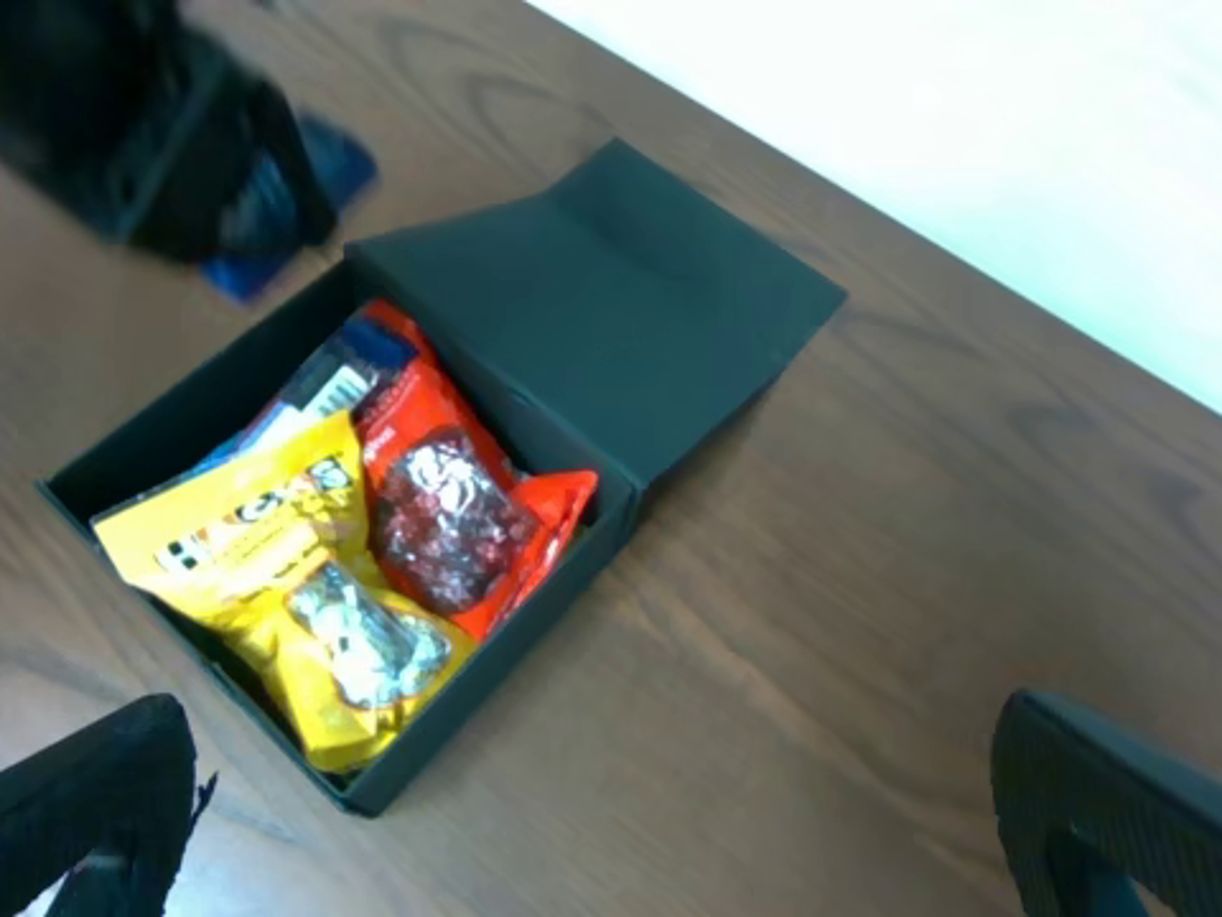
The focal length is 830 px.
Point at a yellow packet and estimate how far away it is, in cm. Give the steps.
Location: (240, 543)
Endpoints: (218, 466), (373, 755)
Size in the image = sqrt((373 - 218)**2 + (755 - 466)**2) = 328 px
Real size ~ 14.0 cm
Distance = focal length * real size / size in the image = 830 * 14.0 / 328 = 35.4 cm
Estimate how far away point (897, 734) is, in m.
0.419
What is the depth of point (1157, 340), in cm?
53.4
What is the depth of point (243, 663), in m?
0.363
